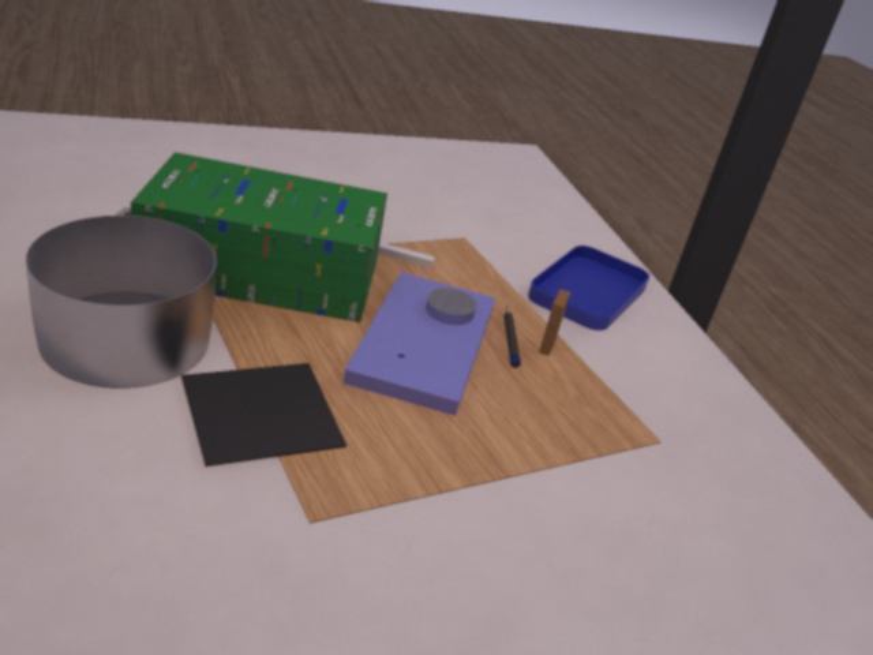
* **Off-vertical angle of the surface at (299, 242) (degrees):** 1
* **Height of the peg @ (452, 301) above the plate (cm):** 1.0
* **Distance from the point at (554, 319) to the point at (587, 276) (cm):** 16.8
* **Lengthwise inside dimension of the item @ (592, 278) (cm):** 12.5
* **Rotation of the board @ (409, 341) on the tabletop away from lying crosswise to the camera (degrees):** 77
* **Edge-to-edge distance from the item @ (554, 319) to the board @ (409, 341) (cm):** 4.9
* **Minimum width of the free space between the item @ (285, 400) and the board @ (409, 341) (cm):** 1.9
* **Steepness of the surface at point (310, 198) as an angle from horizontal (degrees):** 0
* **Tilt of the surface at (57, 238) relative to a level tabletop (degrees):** 90
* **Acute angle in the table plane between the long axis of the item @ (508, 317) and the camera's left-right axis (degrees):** 89
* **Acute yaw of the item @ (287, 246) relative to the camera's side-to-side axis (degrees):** 4
